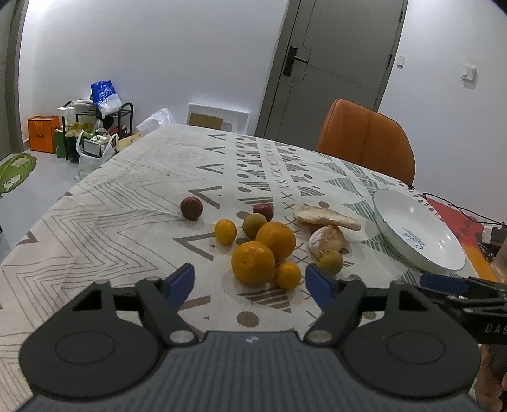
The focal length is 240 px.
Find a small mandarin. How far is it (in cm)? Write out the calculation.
Pixel: (287, 275)
Edges: (283, 289), (292, 262)
Size in pixels = √((292 − 283)² + (289 − 262)²) = 28 px
True size ≈ 2.6 cm
Distance from the camera = focal length × true size ÷ size in pixels = 240 × 2.6 ÷ 28 = 22.3 cm
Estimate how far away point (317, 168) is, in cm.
47.6
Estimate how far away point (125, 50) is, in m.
1.307
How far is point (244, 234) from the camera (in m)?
0.266
